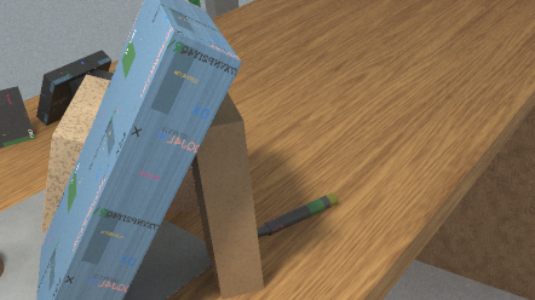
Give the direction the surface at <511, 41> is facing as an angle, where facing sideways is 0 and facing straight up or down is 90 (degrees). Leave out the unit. 90
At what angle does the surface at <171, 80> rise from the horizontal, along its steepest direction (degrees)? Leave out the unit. 90
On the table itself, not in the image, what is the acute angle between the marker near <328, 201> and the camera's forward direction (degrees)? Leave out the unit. 60
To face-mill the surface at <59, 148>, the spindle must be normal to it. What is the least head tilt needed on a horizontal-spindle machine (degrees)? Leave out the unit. 0
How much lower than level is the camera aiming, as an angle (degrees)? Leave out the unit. 29
